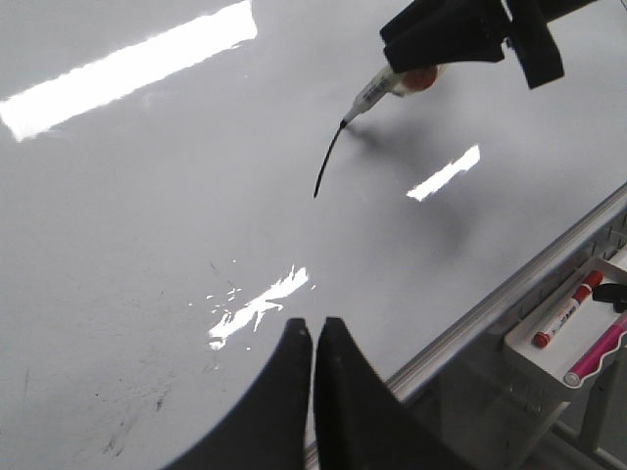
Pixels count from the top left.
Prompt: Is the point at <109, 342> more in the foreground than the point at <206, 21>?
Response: Yes.

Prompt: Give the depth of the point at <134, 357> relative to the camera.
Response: ~0.282 m.

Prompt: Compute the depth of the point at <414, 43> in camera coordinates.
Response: ~0.305 m.

